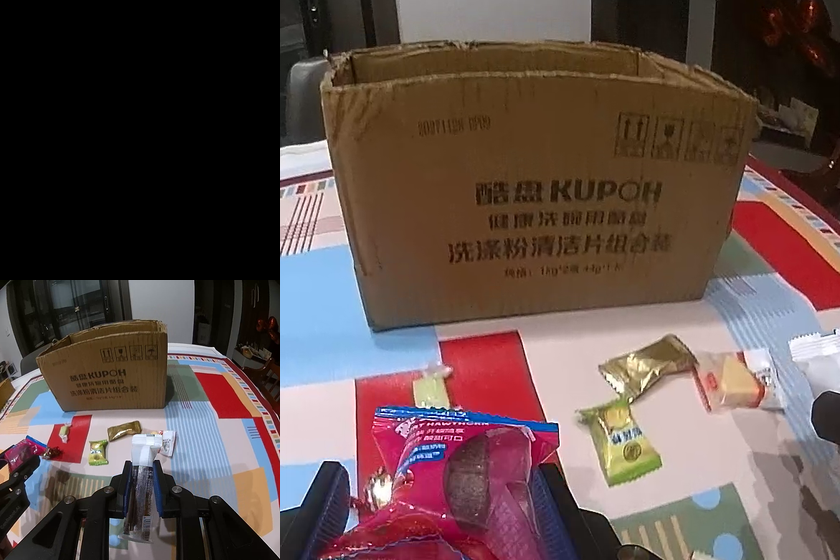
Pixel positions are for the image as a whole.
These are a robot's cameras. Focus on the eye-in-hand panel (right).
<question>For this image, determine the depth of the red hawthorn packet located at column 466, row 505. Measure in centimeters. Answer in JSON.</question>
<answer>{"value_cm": 8.2}</answer>
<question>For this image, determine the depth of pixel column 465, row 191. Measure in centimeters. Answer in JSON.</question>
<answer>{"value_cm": 21.2}</answer>
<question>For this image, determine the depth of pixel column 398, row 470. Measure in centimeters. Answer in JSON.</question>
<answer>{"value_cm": 8.7}</answer>
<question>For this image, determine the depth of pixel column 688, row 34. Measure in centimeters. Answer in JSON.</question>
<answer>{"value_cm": 240.7}</answer>
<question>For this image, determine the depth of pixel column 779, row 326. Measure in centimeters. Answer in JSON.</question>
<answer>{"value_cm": 30.7}</answer>
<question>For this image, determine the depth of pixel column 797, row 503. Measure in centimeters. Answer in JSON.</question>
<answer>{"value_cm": 19.2}</answer>
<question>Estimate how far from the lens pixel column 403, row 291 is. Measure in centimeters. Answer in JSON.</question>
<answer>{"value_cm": 23.7}</answer>
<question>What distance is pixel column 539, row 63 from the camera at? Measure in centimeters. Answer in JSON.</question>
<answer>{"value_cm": 31.8}</answer>
